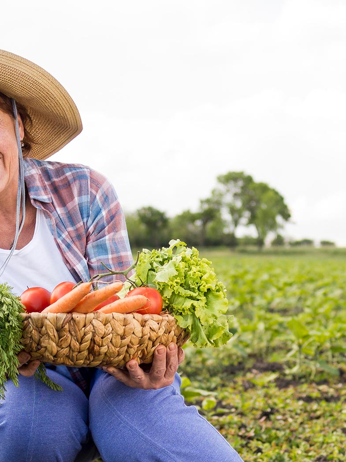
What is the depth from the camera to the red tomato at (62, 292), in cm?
183.8
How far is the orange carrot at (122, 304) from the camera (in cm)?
175.5
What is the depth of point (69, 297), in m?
1.682
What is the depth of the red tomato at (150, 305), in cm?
187.5
